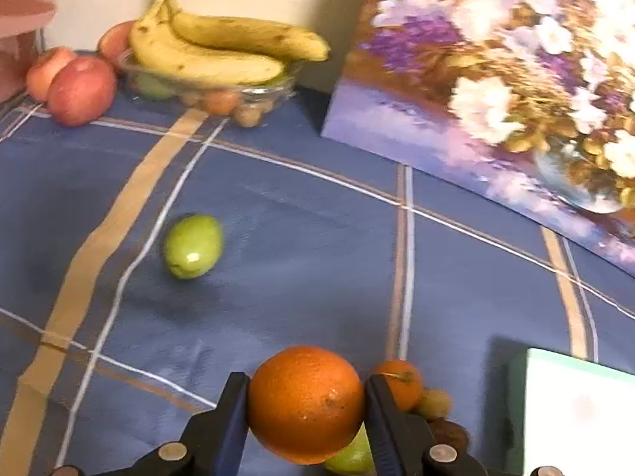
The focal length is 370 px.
- How distant is the floral painting at (511,62) from the green fruit at (195,240)?
- 336 millimeters.
- Grasp planning: width of the green fruit at (195,240)?
- 39 millimeters.
